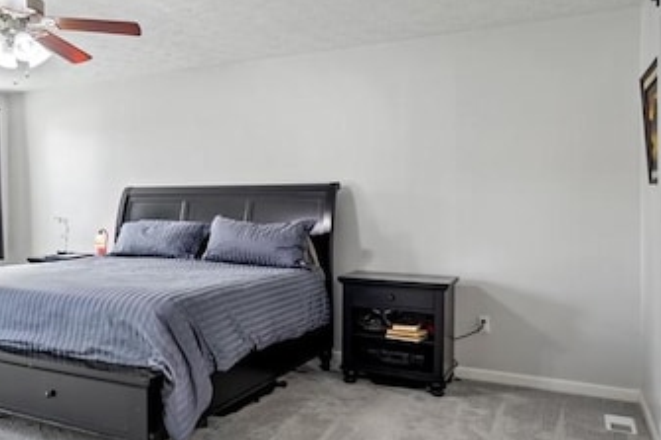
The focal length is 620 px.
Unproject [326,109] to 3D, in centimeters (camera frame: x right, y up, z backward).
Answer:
(-6, 87, -494)

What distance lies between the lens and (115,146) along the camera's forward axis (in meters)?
5.73

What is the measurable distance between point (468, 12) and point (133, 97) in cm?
308

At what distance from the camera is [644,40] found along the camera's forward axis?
408 centimetres

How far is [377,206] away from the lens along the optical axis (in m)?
4.80

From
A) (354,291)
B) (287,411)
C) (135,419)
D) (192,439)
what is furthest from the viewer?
(354,291)

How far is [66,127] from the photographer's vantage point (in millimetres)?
5968

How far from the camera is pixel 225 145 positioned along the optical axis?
526cm

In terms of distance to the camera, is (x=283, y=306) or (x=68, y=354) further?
(x=283, y=306)

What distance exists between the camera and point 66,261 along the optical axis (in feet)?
14.7

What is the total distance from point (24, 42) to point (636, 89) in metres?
3.62

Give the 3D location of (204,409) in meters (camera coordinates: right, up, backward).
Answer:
(-0.60, -0.89, -2.81)

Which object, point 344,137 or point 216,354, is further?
point 344,137

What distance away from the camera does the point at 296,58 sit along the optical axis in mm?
5019

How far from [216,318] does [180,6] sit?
1.96 metres

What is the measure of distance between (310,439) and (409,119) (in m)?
2.51

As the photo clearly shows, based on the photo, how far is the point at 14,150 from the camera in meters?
6.23

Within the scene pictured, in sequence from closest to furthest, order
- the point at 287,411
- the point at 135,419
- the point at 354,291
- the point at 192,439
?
1. the point at 135,419
2. the point at 192,439
3. the point at 287,411
4. the point at 354,291

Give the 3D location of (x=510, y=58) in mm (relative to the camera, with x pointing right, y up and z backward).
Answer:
(1171, 1090, -4492)

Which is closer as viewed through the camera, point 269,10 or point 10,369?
point 10,369

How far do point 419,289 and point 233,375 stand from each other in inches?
57.9

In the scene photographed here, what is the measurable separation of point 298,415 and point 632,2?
3.19 metres

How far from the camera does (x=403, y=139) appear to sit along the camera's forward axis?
15.5 feet
